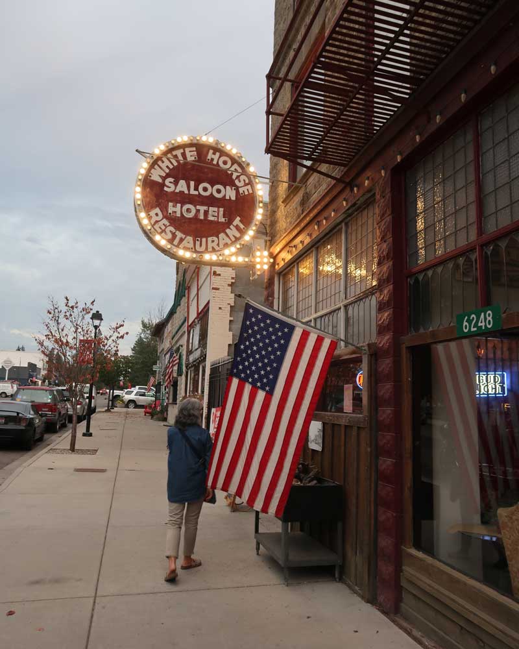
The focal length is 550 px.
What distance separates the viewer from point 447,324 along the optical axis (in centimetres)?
442

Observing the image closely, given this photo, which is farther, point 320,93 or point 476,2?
point 320,93

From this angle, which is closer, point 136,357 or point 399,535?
point 399,535

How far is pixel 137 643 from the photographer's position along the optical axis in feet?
13.2

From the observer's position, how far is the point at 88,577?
5316 mm

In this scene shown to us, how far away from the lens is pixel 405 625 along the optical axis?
445cm

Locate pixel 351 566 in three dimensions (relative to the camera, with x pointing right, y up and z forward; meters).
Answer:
(0.88, -2.31, 5.29)

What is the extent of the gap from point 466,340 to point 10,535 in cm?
565

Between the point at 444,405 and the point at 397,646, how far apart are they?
1849mm

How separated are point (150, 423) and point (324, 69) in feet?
81.5

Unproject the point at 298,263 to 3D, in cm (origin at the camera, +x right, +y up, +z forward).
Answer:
(61, 94, 860)

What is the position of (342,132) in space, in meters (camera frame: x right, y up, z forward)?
(0.83, 1.93, 5.57)

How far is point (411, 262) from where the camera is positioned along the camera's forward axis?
16.5 ft

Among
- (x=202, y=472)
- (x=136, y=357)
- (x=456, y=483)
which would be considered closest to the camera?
(x=456, y=483)

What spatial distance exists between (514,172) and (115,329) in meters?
18.8

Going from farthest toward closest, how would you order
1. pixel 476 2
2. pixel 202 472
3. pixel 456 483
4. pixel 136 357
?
pixel 136 357 > pixel 202 472 > pixel 456 483 > pixel 476 2

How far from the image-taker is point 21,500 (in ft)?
28.1

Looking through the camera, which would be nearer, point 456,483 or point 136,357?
point 456,483

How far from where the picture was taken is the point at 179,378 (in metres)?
25.5

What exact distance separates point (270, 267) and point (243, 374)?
15.4 feet

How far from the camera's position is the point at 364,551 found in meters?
5.07

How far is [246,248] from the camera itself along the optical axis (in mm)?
14172

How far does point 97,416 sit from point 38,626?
28398 millimetres
